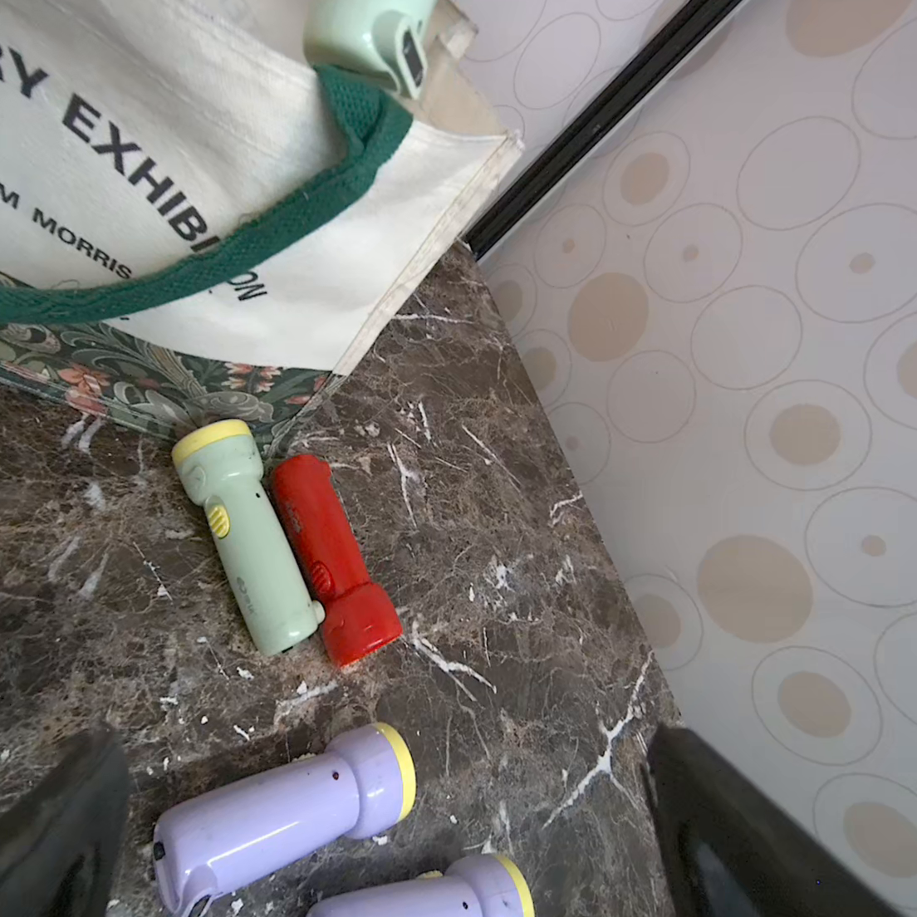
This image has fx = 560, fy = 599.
Q: Looking at this frame, how far are the fingertips from the pale green flashlight at 213,455? A rough figure will do.
A: approx. 231 millimeters
Q: How big is the gap between the gripper tips and the lilac flashlight at 229,836? A rough figure will do.
A: approx. 178 millimeters
Q: Figure out whether the red flashlight at 362,625 lies left or right of the hand.
A: left
Q: how much further forward from the fingertips to the red flashlight at 362,625
A rough figure will do.
A: approx. 175 millimeters
